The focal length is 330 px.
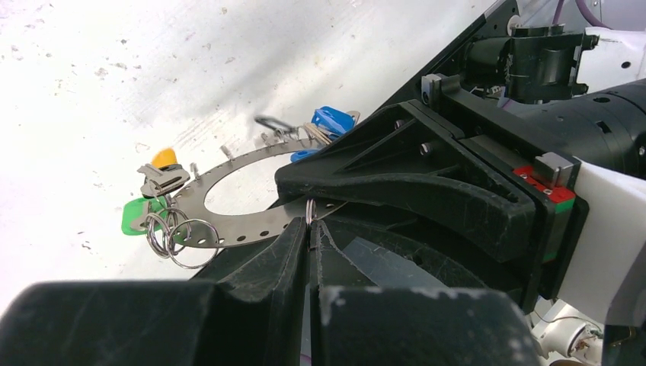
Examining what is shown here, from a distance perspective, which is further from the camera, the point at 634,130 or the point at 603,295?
the point at 634,130

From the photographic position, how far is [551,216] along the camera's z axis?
10.3 cm

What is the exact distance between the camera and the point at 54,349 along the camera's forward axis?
2.9 centimetres

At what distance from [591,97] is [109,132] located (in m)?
0.357

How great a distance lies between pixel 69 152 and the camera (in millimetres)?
294

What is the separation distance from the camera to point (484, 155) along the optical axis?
0.125 meters

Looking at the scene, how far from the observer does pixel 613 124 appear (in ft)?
0.449

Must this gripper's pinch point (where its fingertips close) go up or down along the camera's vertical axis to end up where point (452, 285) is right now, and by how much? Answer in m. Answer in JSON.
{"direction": "down", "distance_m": 0.025}

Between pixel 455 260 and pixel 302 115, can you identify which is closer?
pixel 455 260

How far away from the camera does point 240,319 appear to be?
0.146 feet

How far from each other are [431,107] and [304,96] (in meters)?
0.236

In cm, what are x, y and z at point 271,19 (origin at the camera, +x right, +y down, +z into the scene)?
(-5.1, -17.1, 33.5)

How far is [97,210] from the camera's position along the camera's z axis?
32.0 cm

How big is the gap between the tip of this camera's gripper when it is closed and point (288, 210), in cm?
3.0

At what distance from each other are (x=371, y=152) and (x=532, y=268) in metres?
0.083

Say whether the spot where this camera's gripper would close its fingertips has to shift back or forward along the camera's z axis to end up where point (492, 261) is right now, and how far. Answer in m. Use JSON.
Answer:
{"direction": "back", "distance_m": 0.018}

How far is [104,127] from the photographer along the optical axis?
0.301 metres

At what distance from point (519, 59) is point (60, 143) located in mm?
472

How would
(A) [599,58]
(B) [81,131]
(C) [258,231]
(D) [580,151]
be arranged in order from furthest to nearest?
(A) [599,58], (B) [81,131], (C) [258,231], (D) [580,151]

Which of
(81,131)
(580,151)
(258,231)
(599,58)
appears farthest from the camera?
(599,58)

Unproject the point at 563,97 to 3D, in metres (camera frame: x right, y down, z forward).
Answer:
(0.262, -0.097, 0.353)

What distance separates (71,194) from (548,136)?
1.213 ft

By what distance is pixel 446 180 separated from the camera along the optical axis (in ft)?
0.405

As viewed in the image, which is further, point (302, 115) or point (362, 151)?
point (302, 115)

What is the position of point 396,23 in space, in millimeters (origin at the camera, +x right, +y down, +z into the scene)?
(92, -200, 400)

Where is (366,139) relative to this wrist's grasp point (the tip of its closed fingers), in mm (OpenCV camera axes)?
(30, -43, 32)

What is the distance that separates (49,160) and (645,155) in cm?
40.8
